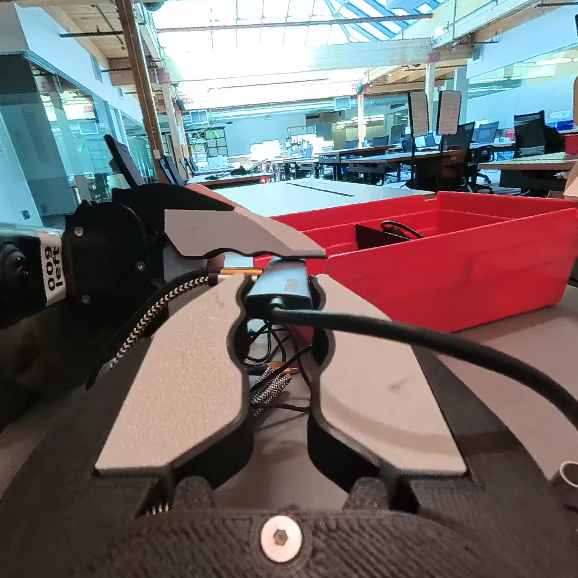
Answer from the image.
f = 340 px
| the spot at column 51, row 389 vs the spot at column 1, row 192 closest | the spot at column 51, row 389 |
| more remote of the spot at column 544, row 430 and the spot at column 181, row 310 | the spot at column 544, row 430 |
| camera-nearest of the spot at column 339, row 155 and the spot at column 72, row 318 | the spot at column 72, row 318 |
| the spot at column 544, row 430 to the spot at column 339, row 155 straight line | 4654 mm |
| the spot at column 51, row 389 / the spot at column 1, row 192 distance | 5287 mm |
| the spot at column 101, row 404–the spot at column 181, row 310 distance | 37 mm |
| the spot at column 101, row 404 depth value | 73 mm |
